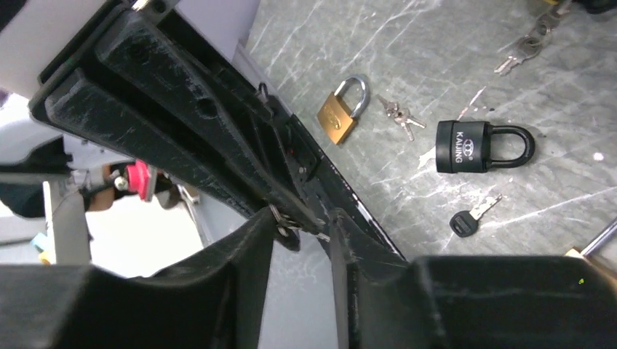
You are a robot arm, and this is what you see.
Panning a tight window horizontally from the silver key at 491,200 toward the brass padlock at 337,116: is that a pan to the left or right?
Left.
If the image were wrongly displayed as its mirror image, which way would one look from the silver key at 491,200 to find the brass padlock at 337,116, left or right?
Right.
Turning the camera which way, left or right, would fail to move the black padlock at 463,137 toward the centre of the frame?
Left.
